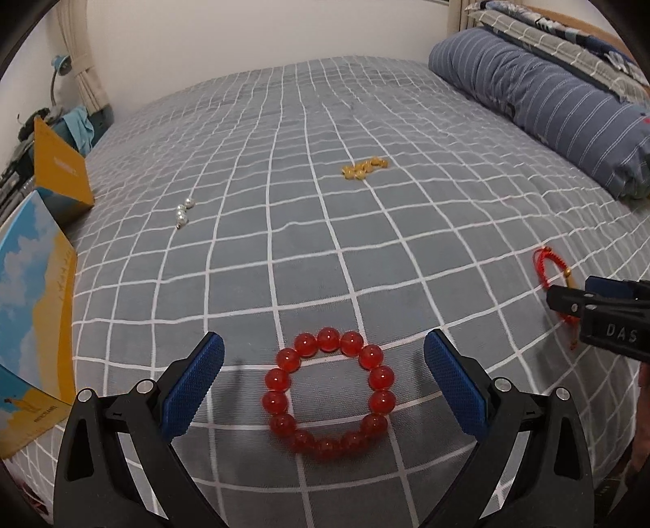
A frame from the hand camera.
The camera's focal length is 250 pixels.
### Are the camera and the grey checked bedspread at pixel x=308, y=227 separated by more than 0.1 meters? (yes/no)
Yes

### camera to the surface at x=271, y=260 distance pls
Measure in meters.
0.179 meters

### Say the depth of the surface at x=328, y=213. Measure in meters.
0.210 meters

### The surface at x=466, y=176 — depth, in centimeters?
24.7 centimeters

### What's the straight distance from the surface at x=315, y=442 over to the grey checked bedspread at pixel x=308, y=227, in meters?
0.154 meters

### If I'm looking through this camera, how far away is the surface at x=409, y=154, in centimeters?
28.5 centimeters

